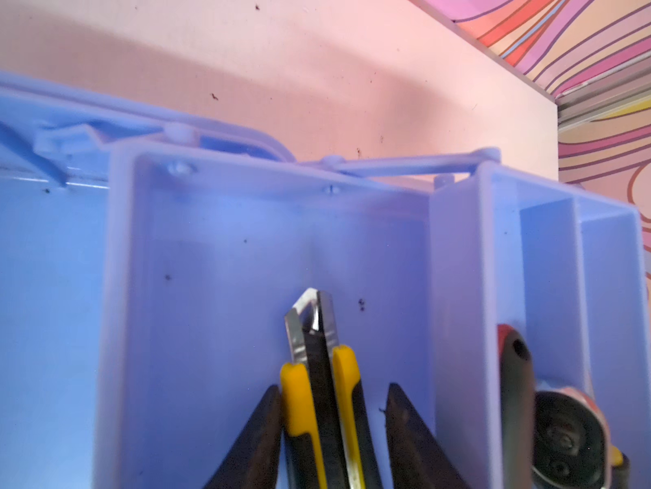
sensor-to-divided side tray seen at x=606, y=296 distance: 13.1 centimeters
camera proximity the point at x=628, y=268 vs the yellow-and-black utility knife seen at x=313, y=322: The yellow-and-black utility knife seen at x=313, y=322
the yellow-and-black utility knife seen at x=313, y=322 / the point at x=628, y=268 distance: 14.8 centimeters
the point at x=101, y=142 to the divided side tray seen at x=606, y=296 dist: 21.5 centimeters
measured distance the point at x=514, y=119 to the point at x=77, y=366: 42.6 centimeters
the point at x=317, y=51 to the point at x=467, y=307 dist: 20.4 centimeters
the point at x=467, y=307 z-depth: 7.3 centimeters
